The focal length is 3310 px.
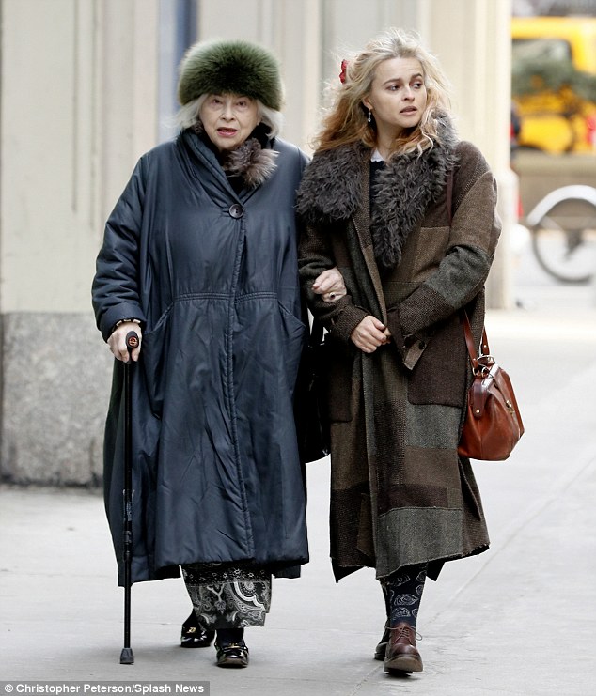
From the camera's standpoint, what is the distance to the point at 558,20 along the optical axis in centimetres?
6600

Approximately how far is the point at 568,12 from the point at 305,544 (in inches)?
2332

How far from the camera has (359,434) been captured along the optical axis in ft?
32.1

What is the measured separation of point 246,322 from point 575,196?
118 feet

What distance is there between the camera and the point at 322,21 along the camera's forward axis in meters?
26.1

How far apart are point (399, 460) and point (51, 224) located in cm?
608

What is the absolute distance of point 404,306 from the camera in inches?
377

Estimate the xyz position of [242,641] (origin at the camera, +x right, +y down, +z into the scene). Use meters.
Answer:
(-0.17, 0.87, 9.86)

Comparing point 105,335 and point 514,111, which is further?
point 514,111

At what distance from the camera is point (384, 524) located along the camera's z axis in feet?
31.5

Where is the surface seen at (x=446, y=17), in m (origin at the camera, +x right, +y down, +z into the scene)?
(1.55, -3.46, 34.66)

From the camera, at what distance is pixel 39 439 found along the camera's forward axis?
51.6ft

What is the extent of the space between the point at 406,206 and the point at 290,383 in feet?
2.12

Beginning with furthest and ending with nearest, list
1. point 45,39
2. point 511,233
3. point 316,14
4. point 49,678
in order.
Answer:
1. point 511,233
2. point 316,14
3. point 45,39
4. point 49,678

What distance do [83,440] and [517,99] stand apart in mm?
48989

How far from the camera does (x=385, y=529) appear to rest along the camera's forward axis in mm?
9602

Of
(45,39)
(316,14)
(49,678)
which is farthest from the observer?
(316,14)

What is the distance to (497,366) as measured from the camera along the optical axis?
32.2ft

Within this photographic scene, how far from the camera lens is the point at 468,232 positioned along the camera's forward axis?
952cm

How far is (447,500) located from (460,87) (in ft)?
83.4

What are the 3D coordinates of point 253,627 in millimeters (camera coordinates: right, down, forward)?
(-146, 918, 10859)

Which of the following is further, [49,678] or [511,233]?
[511,233]
